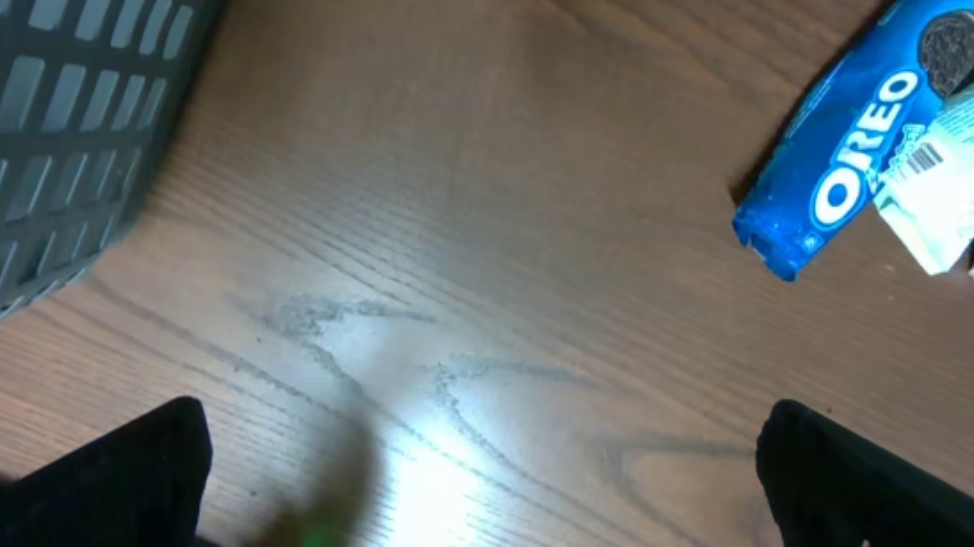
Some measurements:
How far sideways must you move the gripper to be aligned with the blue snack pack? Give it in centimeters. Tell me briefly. Something like 20.2 centimeters to the right.
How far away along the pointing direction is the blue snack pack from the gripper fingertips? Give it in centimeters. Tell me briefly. 22.1 centimeters or so.
